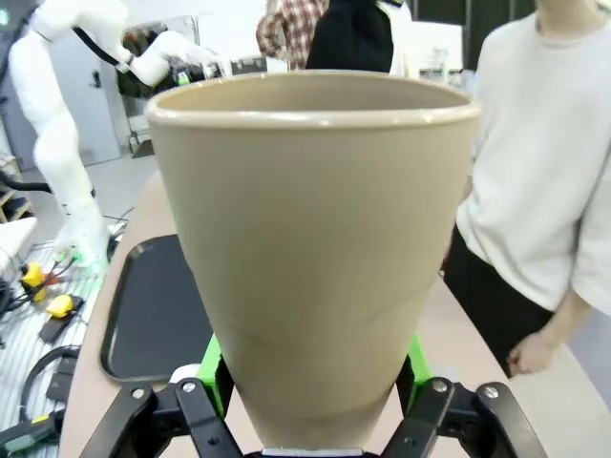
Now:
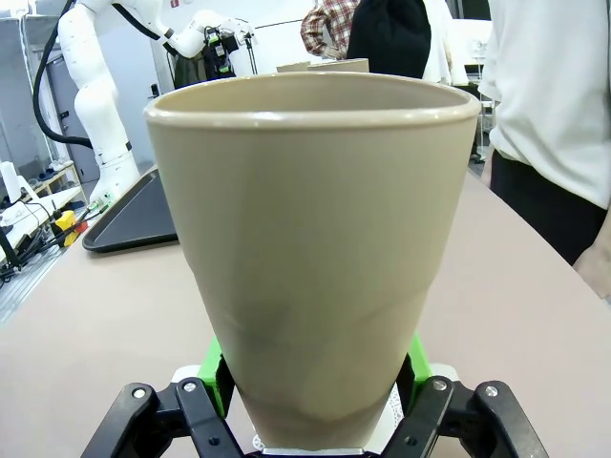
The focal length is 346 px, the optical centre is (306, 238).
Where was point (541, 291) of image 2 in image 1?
hidden
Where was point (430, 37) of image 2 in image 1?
[391, 55]
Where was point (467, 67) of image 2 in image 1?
[421, 71]
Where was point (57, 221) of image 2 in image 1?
[26, 278]
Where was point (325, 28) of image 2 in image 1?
[281, 31]
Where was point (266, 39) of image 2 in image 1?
[214, 26]
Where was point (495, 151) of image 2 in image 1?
[465, 235]
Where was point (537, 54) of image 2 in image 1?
[527, 174]
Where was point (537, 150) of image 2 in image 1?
[507, 258]
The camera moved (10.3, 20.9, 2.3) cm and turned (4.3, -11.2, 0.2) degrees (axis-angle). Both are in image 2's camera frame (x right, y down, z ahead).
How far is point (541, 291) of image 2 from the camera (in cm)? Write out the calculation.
Match in image 1: hidden, so can't triangulate
Estimated depth ~ 21.9 cm
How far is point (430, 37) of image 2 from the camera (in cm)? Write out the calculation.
Match in image 1: (391, 55)
Lens distortion: too large to triangulate
Estimated depth ~ 150.9 cm
